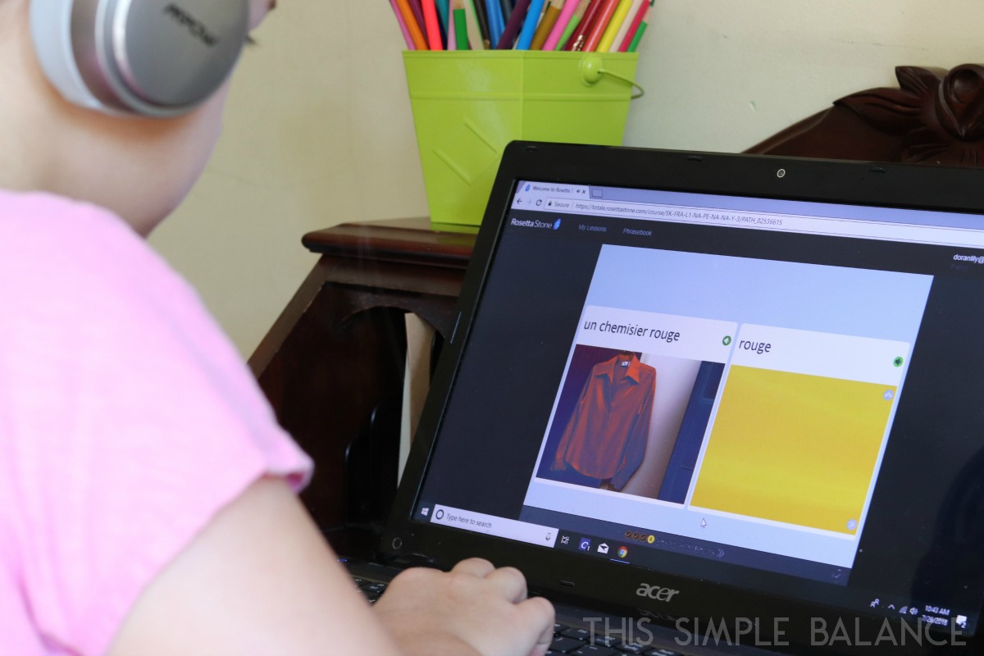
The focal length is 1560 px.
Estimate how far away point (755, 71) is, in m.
0.945
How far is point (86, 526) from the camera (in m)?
0.529
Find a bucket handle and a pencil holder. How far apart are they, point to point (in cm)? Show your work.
Bucket handle: at (599, 70), depth: about 90.3 cm
Pencil holder: at (506, 115), depth: about 91.0 cm
Offset across the image: about 6.0 cm
Depth offset = 91.0 - 90.3 = 0.7 cm
Distance = sqrt(offset across the image^2 + depth offset^2) = sqrt(6.0^2 + 0.7^2) = 6.0 cm
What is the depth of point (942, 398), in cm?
70.8
